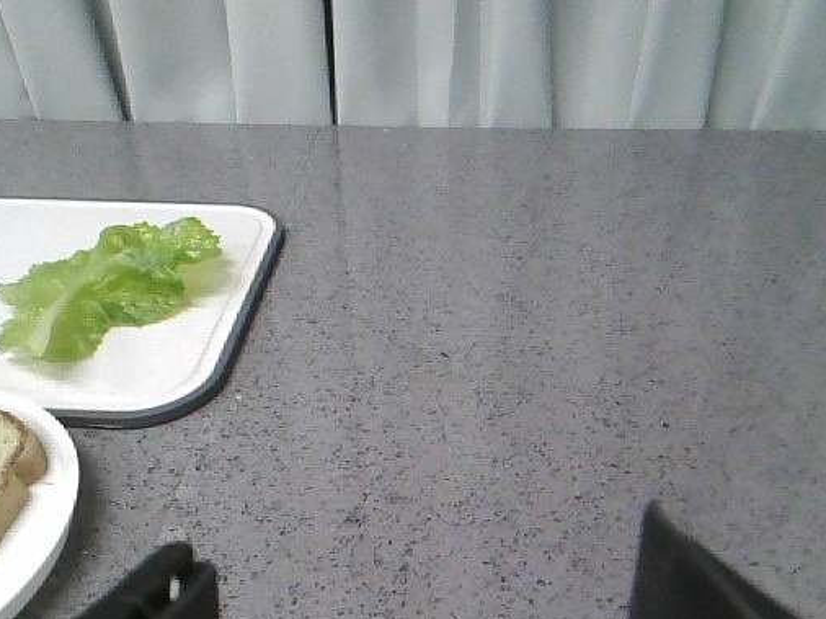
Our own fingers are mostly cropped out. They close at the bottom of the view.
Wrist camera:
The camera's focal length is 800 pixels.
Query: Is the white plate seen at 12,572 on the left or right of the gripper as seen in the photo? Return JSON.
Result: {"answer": "left"}
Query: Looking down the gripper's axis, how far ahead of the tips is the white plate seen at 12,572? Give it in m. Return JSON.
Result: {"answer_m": 0.183}
